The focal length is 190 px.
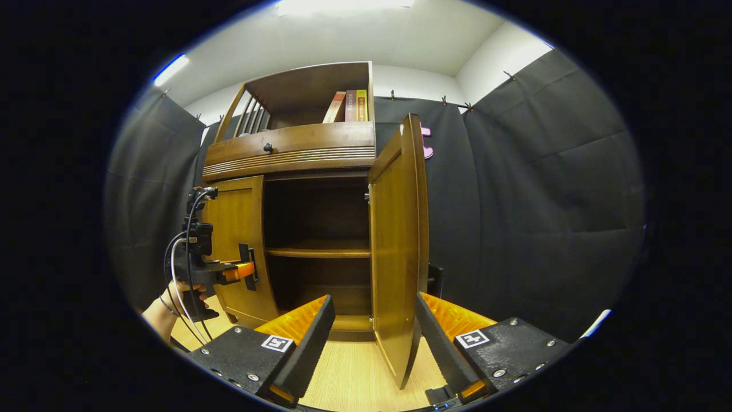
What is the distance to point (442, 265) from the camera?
2.902 ft

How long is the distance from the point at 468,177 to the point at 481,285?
0.70 m

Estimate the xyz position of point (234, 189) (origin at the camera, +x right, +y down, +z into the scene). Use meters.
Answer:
(-0.387, -0.069, 0.428)

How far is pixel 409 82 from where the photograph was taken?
4.078 ft

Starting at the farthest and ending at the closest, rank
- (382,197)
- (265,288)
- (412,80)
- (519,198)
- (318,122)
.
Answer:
(412,80)
(318,122)
(519,198)
(265,288)
(382,197)

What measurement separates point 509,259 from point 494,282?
0.549 feet

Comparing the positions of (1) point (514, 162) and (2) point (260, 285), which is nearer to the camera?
(2) point (260, 285)

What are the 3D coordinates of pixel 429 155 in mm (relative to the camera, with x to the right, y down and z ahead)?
(352, -346, 948)

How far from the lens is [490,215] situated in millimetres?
826

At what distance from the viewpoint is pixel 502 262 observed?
70.2 centimetres

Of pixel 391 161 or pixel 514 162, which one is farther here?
pixel 514 162

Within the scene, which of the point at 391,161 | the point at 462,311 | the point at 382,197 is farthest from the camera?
the point at 382,197

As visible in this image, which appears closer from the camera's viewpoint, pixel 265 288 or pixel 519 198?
pixel 265 288

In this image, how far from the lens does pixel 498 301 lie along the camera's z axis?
0.65 meters

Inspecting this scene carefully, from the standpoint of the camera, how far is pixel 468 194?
0.91m

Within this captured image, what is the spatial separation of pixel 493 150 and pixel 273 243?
45.08 inches

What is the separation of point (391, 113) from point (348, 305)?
118.8cm

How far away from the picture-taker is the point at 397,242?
0.22m

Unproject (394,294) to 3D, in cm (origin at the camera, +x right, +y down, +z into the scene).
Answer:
(4.0, 13.8, 23.5)

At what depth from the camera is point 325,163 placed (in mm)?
429

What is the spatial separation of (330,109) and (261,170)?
1.361 ft

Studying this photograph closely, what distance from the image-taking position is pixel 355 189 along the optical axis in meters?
0.83

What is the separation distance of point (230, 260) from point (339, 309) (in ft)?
1.41
